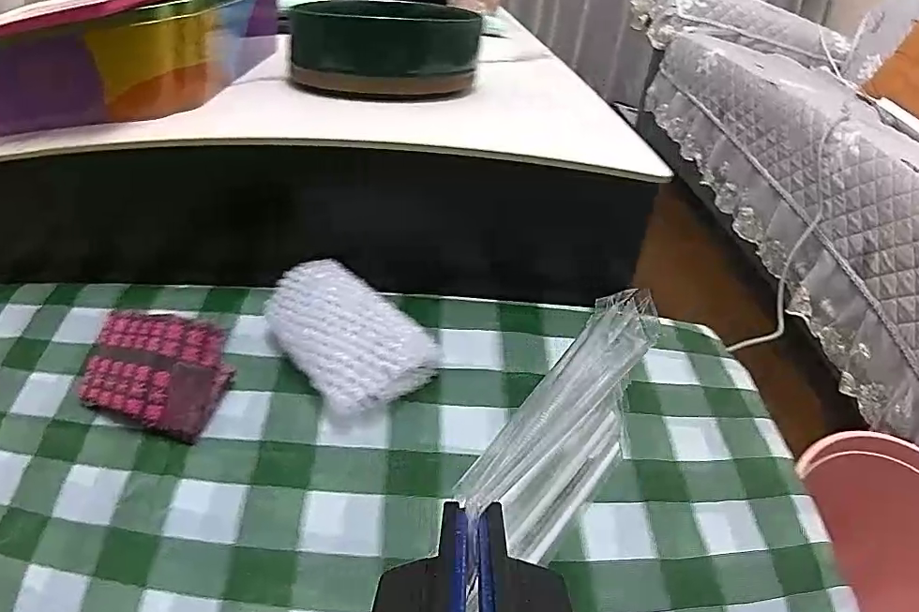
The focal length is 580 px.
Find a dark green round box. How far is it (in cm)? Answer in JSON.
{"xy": [385, 46], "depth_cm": 32.1}
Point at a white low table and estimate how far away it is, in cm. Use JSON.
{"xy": [287, 140], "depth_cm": 28.1}
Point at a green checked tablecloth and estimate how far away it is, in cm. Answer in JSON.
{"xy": [6, 561], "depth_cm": 17.8}
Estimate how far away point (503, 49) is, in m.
0.57
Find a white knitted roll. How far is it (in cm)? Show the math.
Position in the image: (353, 336)
Edges: (300, 370), (391, 300)
Size in the image = √((391 - 300)² + (370 - 300)²) = 115 px
Physical size ≈ 5.7 cm
Depth = focal length · physical size / size in the image = 580 · 5.7 / 115 = 28.7 cm
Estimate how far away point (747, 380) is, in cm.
33.8
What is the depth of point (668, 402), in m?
0.31
